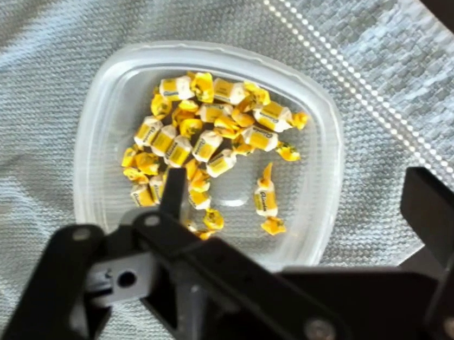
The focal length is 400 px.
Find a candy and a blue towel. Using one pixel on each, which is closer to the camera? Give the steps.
Candy: at (206, 145), depth ≈ 28.5 cm
Blue towel: at (10, 113), depth ≈ 34.1 cm
Comparison: 28.5 < 34.1
Closer to the camera: candy
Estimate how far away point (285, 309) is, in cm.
7.5
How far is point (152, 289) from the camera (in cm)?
11.8
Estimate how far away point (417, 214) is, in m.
0.150
